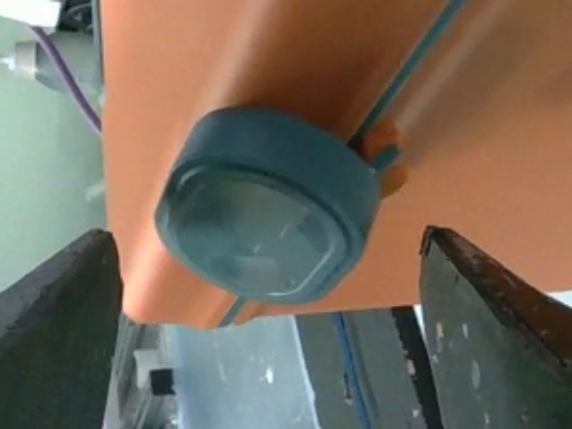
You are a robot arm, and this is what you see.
1. Quick check: width of the round teal latch in m?
0.034 m
2. Depth estimate for the round teal latch, please. Report lengths in m.
0.131 m
